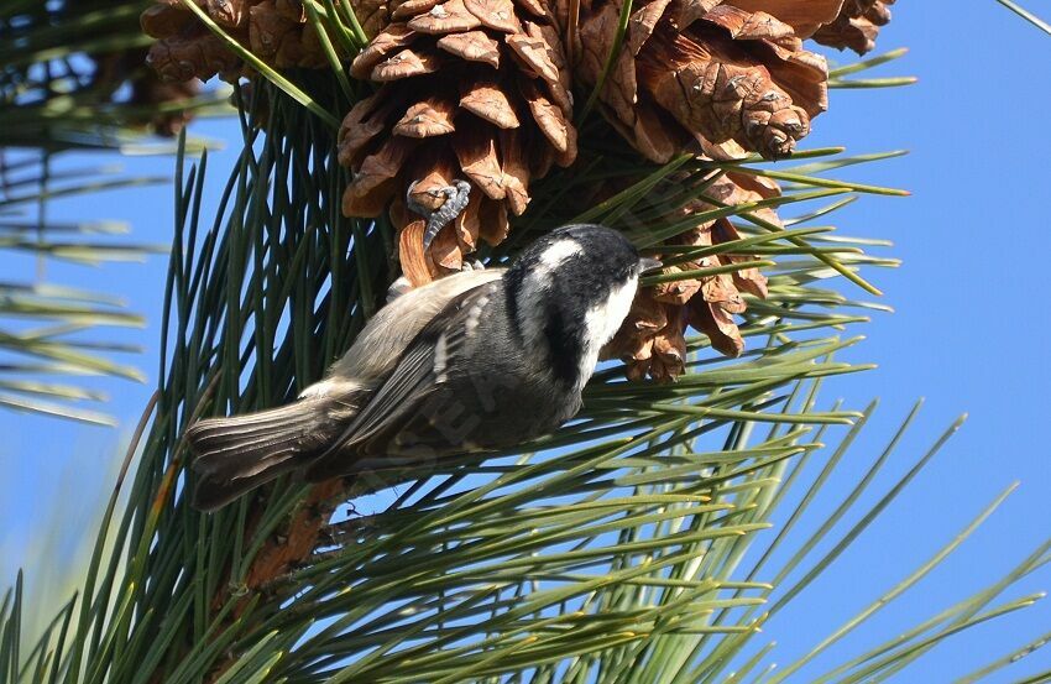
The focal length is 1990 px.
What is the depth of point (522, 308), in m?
0.436
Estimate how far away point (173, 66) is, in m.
0.389
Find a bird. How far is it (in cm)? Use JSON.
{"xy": [439, 372], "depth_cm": 43.7}
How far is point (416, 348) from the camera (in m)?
0.445
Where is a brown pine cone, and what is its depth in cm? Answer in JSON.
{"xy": [694, 296], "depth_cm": 39.1}
